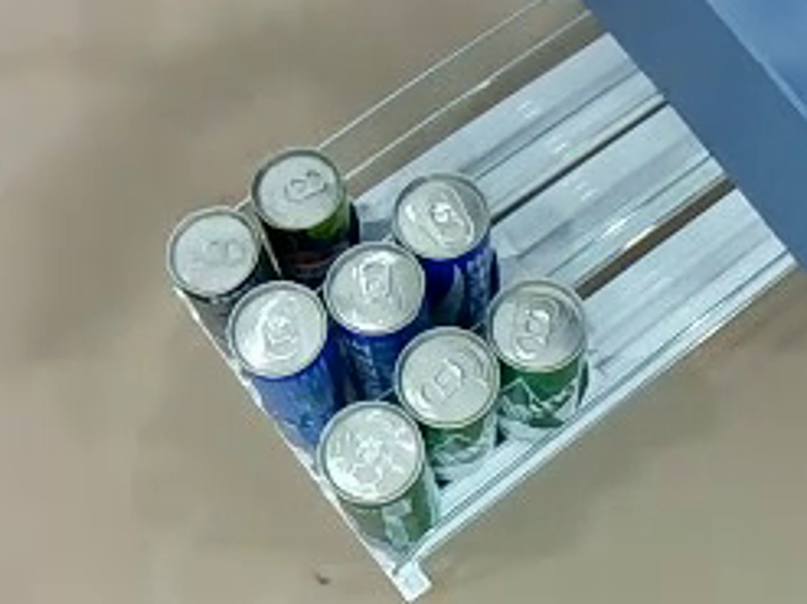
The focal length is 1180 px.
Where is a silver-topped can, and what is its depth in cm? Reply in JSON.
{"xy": [449, 373], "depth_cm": 57.7}
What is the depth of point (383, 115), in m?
0.781
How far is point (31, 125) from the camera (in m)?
0.774
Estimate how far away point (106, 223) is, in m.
0.752
